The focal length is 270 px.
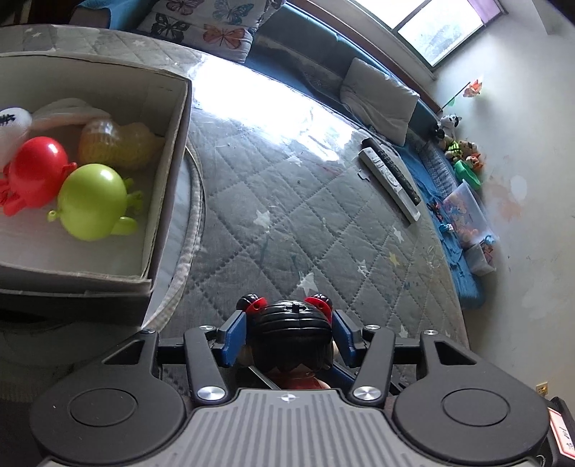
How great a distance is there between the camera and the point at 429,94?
2.14m

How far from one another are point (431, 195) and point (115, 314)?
1.86 m

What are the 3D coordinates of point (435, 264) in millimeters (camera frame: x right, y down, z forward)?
(261, 24, 426)

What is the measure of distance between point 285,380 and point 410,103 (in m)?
2.05

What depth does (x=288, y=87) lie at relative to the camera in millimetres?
440

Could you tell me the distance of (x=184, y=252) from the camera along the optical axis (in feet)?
0.63

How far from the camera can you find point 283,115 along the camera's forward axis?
370 millimetres

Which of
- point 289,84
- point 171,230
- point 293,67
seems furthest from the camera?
point 293,67

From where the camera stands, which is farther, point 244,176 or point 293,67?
point 293,67

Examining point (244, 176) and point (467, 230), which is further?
point (467, 230)

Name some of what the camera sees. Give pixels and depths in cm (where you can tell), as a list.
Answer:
- red toy [38,172]
- quilted table [288,200]: 28.4 cm
- doll figurine [291,333]: 13.8 cm
- translucent yellow toy [115,143]: 15.4 cm
- lime-green toy [93,200]: 12.3 cm

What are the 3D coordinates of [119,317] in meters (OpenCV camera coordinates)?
(-0.095, 0.037, 0.125)

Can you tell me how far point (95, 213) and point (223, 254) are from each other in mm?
107

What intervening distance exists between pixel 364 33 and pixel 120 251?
2.60m

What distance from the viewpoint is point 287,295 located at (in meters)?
0.23

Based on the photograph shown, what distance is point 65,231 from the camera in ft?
0.45

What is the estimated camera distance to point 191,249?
197 millimetres

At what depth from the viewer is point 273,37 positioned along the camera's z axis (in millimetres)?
1256
